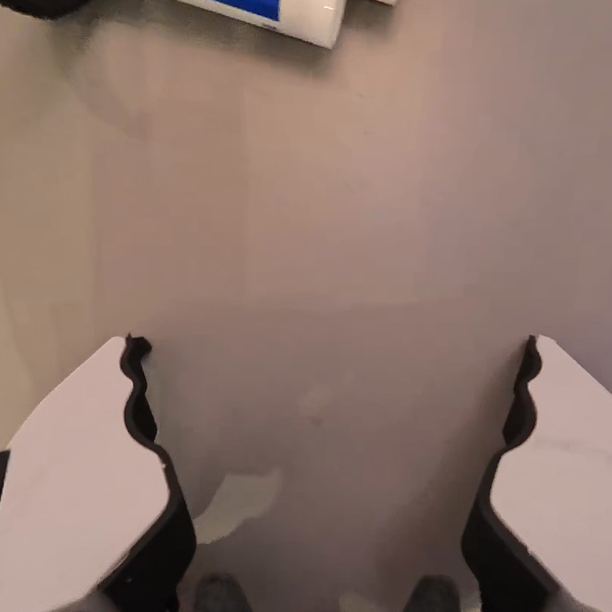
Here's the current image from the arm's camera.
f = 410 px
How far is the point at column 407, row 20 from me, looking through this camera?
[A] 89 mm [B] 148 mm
B
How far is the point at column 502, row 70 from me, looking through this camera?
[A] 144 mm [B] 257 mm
A
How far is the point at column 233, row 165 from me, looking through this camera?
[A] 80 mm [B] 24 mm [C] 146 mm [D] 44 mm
C
